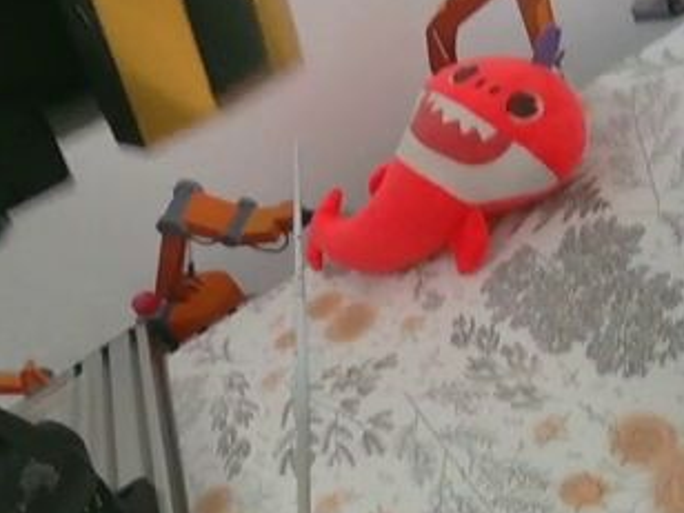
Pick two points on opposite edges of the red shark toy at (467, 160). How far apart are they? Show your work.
Actual span ≈ 19.4 cm
Opposite edges: (356, 269), (558, 72)
Apparent span = sqrt((558 - 356)^2 + (269 - 72)^2) = 282 px
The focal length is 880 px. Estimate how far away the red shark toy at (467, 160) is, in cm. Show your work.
Distance from the camera = focal length * actual span / apparent span = 880 * 19.4 / 282 = 60.5 cm
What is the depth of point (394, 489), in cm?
48.6
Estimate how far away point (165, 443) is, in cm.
63.3
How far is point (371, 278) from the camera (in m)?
0.654
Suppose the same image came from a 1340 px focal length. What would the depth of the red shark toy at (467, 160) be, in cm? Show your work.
Distance from the camera = focal length * actual span / apparent span = 1340 * 19.4 / 282 = 92.2 cm
